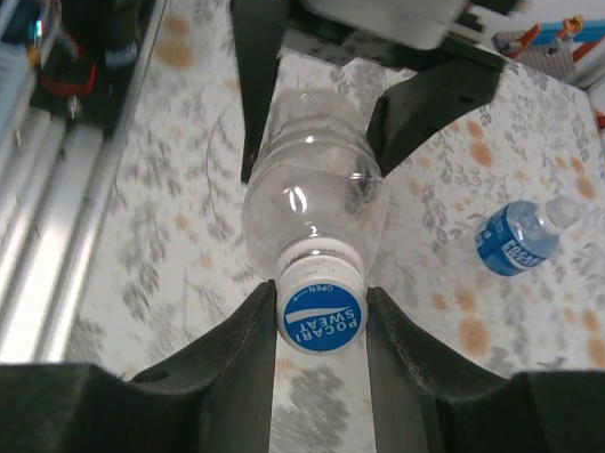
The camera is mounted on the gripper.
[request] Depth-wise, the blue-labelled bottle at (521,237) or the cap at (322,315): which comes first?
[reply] the cap
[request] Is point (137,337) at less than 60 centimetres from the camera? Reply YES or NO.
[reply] YES
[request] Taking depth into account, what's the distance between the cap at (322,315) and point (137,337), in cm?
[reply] about 28.3 centimetres
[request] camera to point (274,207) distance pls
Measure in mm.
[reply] about 187 millimetres
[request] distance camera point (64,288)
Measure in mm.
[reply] about 351 millimetres
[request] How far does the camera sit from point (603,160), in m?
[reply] about 0.718 metres
